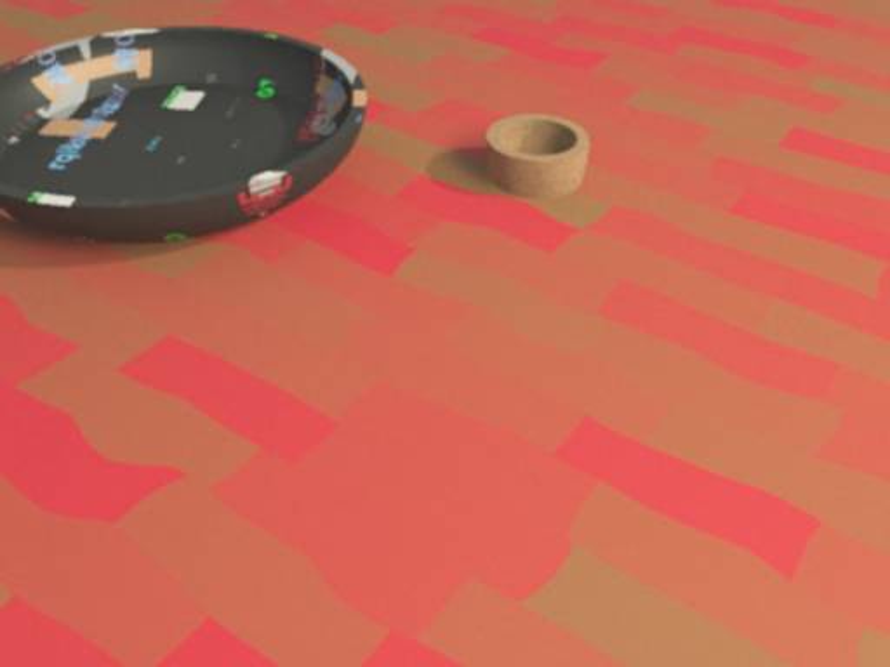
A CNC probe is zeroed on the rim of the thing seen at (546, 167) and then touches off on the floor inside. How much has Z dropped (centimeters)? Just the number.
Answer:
0.9
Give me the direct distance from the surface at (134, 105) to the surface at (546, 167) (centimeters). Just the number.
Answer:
14.0
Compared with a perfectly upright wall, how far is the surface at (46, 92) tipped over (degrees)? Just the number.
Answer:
36
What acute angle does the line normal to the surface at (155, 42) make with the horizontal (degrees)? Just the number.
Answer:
12
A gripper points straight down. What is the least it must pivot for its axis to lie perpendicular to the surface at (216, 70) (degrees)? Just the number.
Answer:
49
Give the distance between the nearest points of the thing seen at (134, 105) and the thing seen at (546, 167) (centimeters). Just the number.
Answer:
3.6
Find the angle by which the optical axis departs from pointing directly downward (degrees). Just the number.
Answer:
52
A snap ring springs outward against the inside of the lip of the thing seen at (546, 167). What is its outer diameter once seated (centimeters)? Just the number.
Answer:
2.3
